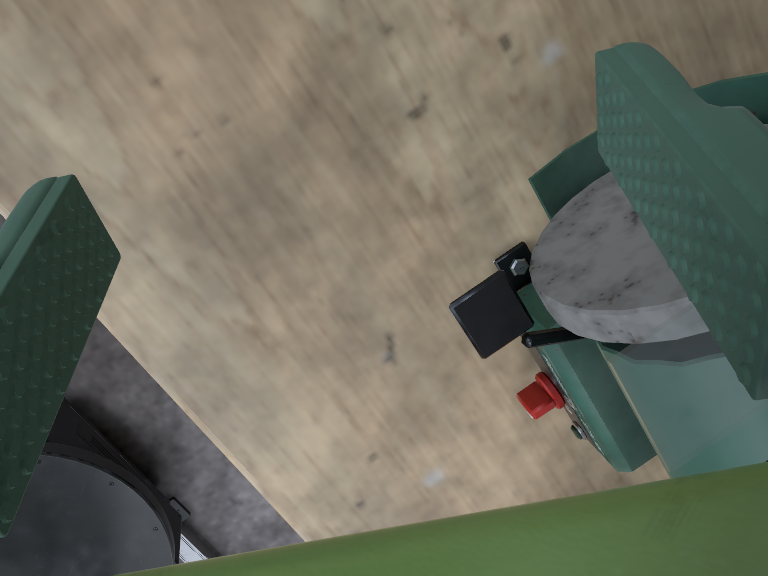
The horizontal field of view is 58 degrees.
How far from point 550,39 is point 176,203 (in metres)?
0.262

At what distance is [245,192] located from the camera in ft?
1.457

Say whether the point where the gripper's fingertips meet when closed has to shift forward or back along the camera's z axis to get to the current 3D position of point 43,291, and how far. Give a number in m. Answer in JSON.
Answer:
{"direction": "back", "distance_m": 0.021}

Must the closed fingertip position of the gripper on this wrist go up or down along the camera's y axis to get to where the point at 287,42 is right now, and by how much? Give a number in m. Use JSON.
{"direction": "up", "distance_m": 0.122}

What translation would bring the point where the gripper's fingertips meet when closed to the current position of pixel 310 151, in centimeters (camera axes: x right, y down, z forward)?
(-3.7, -6.1, 30.1)

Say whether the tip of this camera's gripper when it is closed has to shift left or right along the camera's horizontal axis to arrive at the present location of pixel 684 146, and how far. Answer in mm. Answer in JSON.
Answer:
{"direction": "right", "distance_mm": 53}

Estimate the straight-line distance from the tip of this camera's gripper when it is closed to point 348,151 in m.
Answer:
0.313

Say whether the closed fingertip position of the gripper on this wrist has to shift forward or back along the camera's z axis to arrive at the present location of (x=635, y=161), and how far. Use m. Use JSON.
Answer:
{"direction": "back", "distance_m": 0.025}

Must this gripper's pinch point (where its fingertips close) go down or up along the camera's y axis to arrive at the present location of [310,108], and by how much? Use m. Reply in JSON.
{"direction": "up", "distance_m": 0.086}

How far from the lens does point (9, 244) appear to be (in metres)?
0.123

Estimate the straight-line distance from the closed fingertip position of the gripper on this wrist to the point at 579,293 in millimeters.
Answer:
214

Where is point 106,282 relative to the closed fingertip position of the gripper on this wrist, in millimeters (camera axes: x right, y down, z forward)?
(-49, 25, 2)

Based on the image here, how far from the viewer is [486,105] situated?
46.0 centimetres

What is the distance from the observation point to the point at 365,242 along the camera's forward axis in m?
0.473

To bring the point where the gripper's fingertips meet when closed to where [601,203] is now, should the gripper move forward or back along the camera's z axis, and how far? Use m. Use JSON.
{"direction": "forward", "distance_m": 0.242}

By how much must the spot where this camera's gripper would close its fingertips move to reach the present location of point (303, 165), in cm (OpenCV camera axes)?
(-4.2, -5.2, 30.3)

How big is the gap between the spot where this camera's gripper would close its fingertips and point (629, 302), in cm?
20.0

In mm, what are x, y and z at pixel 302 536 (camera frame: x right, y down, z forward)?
(-63, 193, 543)

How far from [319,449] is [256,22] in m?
0.298

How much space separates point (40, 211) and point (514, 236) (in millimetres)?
399
